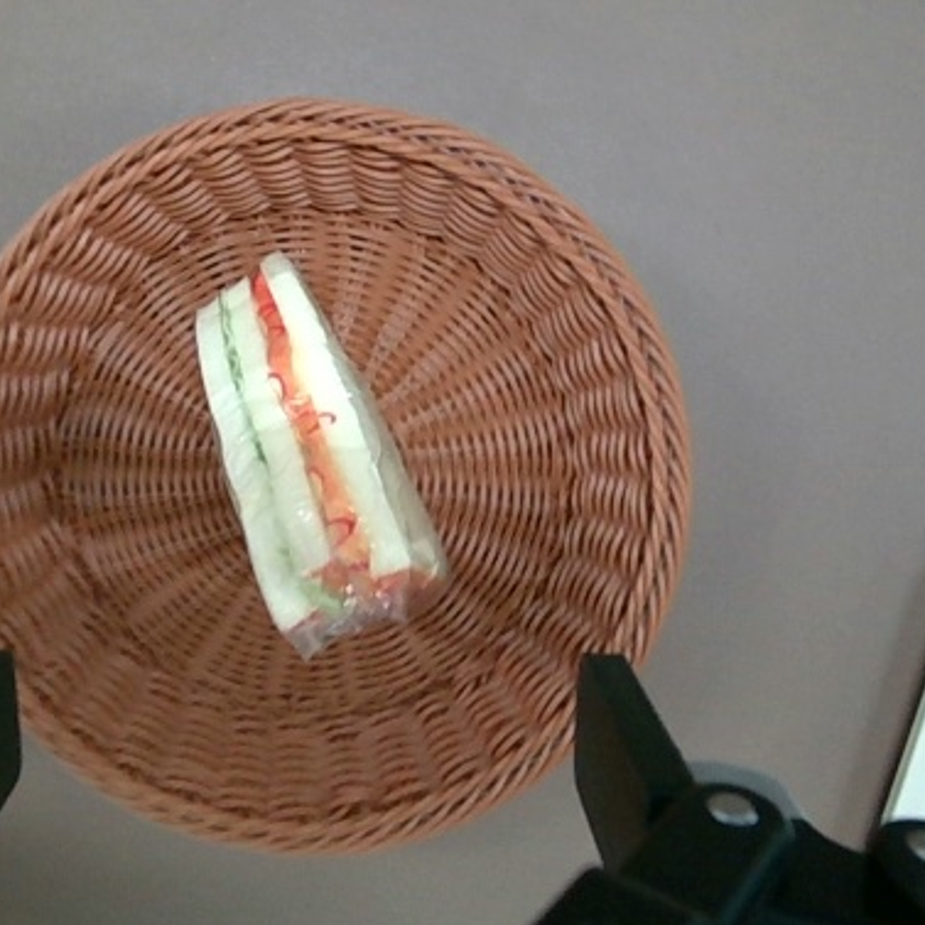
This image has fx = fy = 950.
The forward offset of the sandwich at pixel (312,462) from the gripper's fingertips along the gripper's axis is 15 cm.
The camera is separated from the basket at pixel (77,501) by 41 cm.
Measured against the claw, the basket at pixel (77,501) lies left.
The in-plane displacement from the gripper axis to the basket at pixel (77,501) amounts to 11 cm to the left and 5 cm down.
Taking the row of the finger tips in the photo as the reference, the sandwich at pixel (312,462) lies above it.
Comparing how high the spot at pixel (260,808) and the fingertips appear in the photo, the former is lower.
